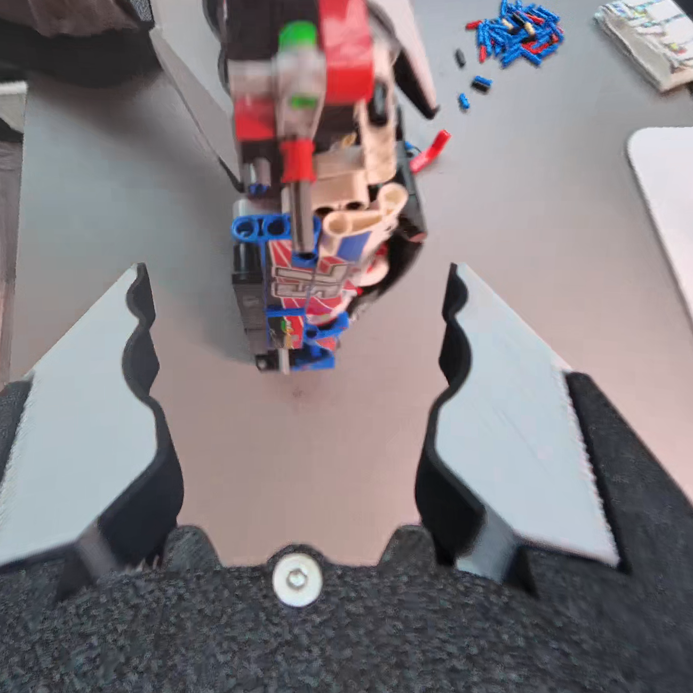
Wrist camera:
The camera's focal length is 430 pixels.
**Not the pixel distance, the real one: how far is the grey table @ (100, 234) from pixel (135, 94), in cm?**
Roughly 12 cm.

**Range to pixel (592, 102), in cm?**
Roughly 39 cm.

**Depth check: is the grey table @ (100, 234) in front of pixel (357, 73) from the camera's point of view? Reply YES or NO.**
NO.

